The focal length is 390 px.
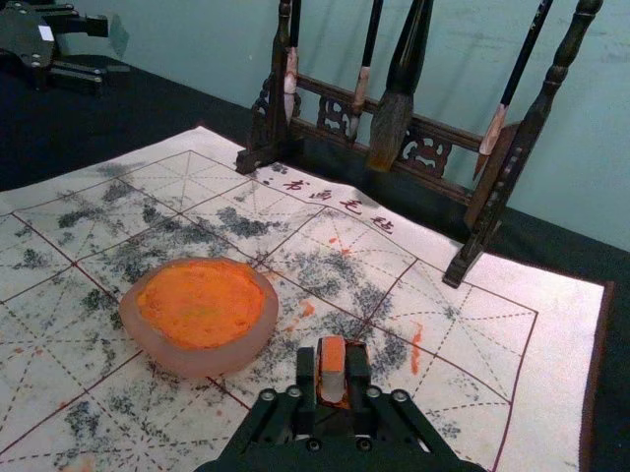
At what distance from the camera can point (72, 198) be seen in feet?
1.197

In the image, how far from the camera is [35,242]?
0.307 m

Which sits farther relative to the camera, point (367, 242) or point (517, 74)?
point (367, 242)

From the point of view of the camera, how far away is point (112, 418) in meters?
0.207

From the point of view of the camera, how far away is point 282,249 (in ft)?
1.088

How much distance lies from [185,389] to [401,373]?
0.131 metres

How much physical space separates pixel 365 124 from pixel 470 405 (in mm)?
322

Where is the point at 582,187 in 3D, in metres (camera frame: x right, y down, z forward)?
(0.272, -0.049, 0.387)

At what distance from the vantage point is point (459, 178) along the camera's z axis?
1.440ft

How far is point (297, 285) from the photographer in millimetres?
304

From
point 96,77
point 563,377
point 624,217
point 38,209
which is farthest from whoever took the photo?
point 624,217

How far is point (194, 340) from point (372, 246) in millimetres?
169

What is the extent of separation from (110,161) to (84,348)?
25.5 centimetres

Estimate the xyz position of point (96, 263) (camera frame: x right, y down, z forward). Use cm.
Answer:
(-16.5, 2.1, 29.5)

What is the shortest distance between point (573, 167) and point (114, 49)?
0.791 meters

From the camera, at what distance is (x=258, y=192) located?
0.407 meters

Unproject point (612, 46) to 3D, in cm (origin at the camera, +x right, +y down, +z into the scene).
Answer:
(25.9, -16.4, 33.3)

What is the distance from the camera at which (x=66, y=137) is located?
458mm

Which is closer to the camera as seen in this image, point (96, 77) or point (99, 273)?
point (99, 273)

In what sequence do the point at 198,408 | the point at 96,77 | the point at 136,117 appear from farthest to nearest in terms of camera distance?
the point at 136,117, the point at 96,77, the point at 198,408

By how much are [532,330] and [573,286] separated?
66 millimetres

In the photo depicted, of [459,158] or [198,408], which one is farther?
[459,158]

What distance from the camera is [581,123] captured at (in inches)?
14.45
